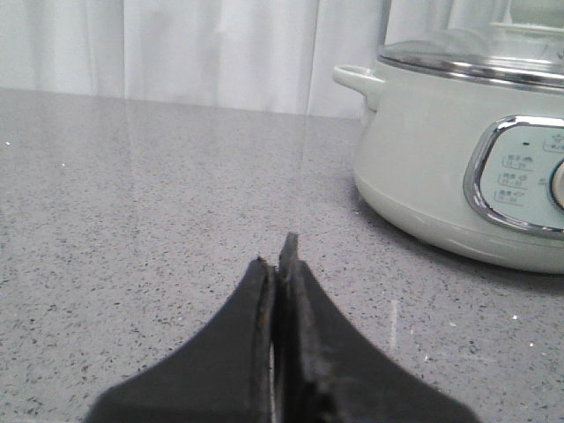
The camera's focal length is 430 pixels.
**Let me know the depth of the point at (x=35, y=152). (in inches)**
19 inches

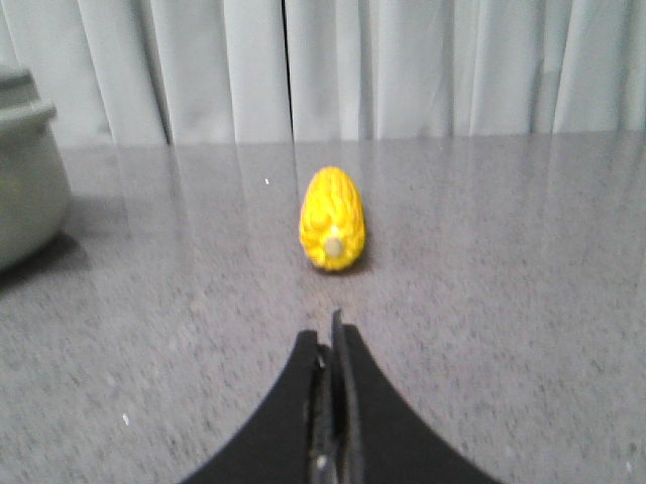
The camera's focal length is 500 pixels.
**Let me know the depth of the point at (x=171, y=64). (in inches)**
29 inches

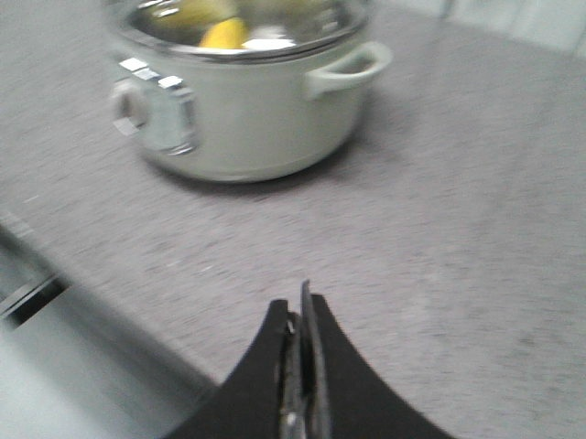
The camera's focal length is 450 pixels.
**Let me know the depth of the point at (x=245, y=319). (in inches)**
13 inches

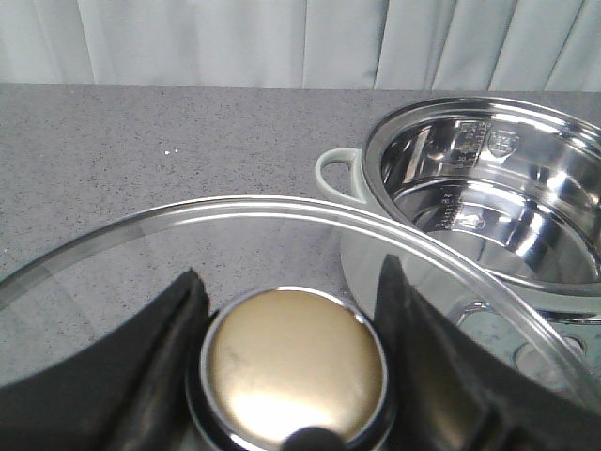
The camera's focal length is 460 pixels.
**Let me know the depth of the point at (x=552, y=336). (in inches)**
6 inches

